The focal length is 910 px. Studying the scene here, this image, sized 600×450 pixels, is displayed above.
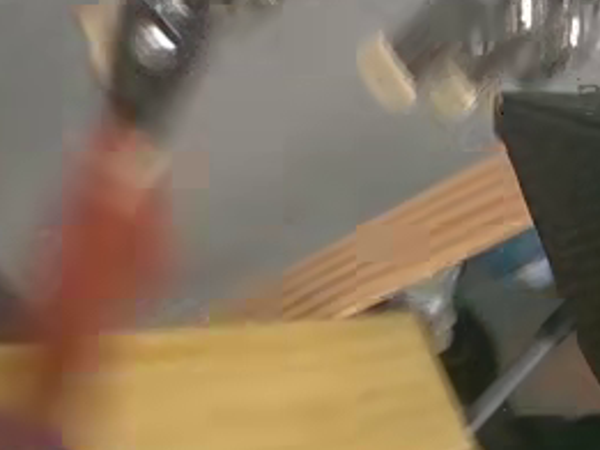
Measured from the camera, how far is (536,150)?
106 mm

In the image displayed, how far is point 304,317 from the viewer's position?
585 mm

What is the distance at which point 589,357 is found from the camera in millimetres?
96

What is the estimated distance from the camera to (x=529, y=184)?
10.9 centimetres

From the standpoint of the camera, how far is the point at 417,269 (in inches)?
22.02
